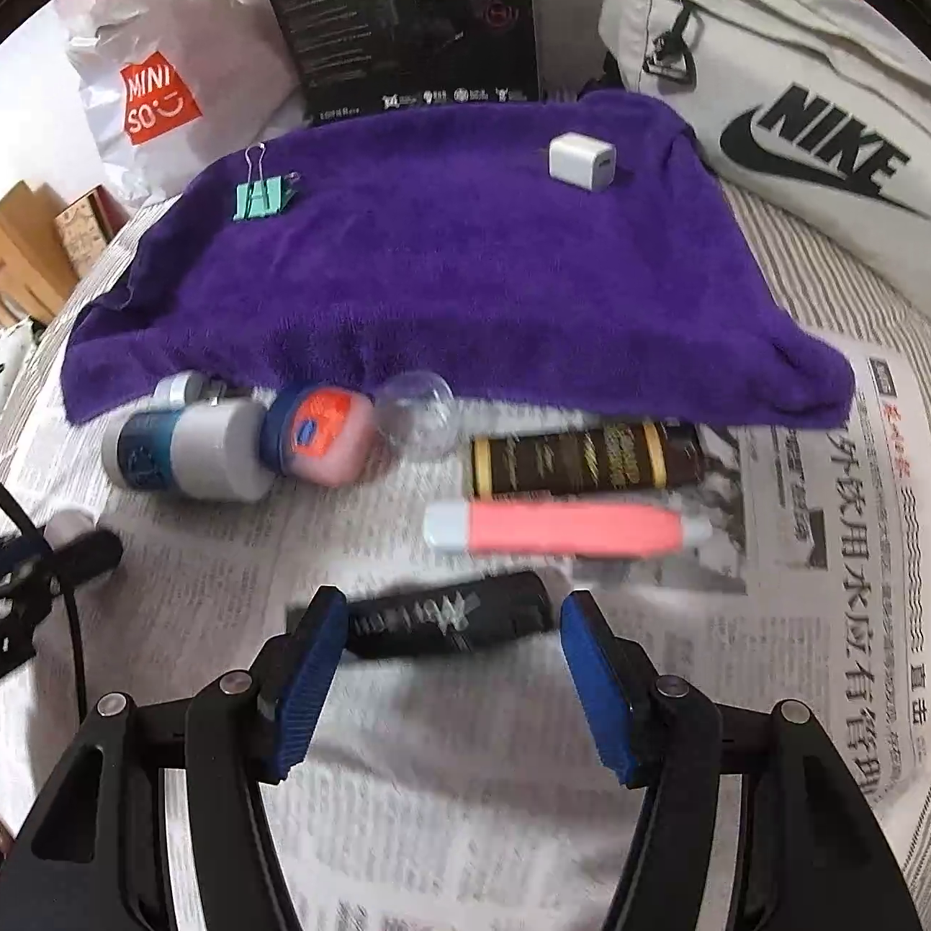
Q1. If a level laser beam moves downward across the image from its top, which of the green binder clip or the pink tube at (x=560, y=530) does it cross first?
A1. The green binder clip

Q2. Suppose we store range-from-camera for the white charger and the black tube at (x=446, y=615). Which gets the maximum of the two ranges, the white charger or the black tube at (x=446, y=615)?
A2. The white charger

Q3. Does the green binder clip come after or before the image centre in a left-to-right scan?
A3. Before

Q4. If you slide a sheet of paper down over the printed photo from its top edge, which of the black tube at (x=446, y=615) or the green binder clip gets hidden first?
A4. The green binder clip

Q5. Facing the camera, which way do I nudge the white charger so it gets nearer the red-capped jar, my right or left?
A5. Right

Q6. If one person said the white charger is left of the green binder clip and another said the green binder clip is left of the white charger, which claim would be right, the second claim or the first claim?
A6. The second claim

